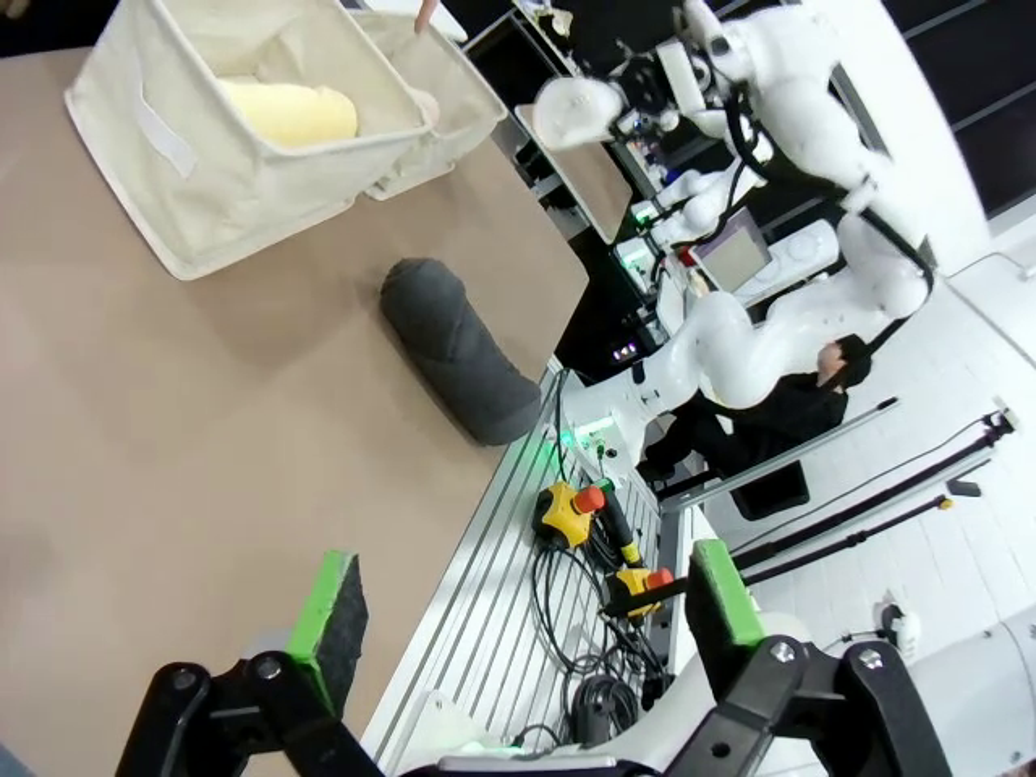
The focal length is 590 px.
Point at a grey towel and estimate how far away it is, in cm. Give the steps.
Pixel: (462, 348)
Endpoints: (395, 265), (518, 436)
Size in the image = √((518 − 395)² + (436 − 265)²) = 211 px
Physical size ≈ 20.8 cm
Depth = focal length × physical size ÷ size in the image = 590 × 20.8 ÷ 211 = 58.2 cm
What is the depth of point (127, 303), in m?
0.339
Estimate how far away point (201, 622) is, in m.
0.293
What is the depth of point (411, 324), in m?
0.554
